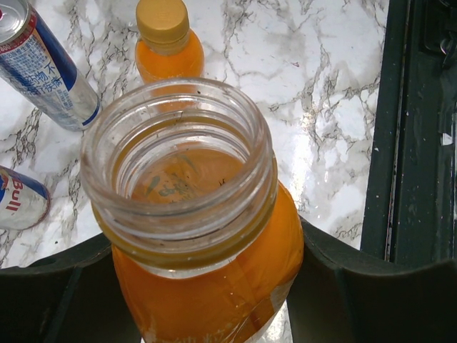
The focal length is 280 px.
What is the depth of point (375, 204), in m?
0.31
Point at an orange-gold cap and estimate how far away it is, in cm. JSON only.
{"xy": [162, 19], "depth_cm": 21.0}
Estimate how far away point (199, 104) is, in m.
0.09
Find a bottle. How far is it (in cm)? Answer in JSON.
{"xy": [168, 51], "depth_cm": 22.9}
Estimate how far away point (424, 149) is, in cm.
33.3
